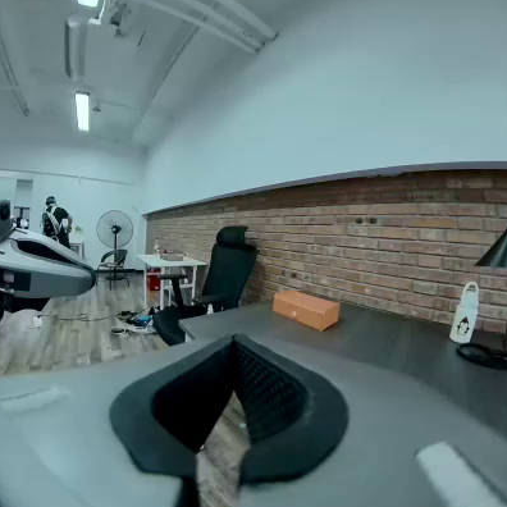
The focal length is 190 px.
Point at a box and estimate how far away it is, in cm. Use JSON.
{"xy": [307, 311], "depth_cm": 70.5}
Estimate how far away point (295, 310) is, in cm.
75.4
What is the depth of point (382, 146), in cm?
72.3
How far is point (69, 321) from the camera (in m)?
1.696
